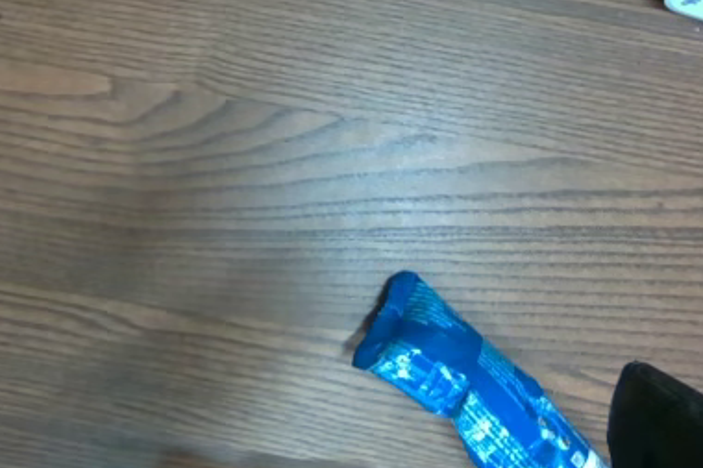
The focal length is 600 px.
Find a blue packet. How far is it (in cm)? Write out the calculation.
Pixel: (422, 348)
Edges: (465, 442), (527, 373)
Apparent span = √((527 − 465)² + (442 − 373)²) = 93 px
Real span ≈ 4.9 cm
Distance from the camera = focal length × real span ÷ apparent span = 600 × 4.9 ÷ 93 = 31.6 cm
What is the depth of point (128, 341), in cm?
33.4
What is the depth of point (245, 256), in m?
0.339
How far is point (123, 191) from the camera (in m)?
0.338
